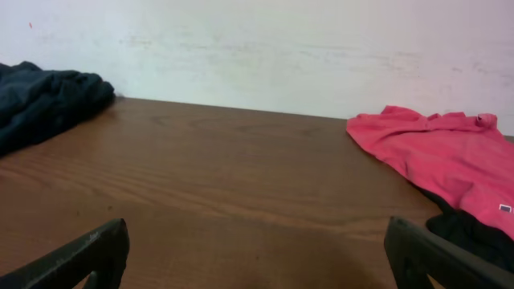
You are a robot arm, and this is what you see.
### Poking the black garment at 475,233 so it moves toward the image's vertical centre line: left or right side?
right

### To move the black garment at 475,233 closer to the middle of the picture, which way would it have to go, left or right?
left

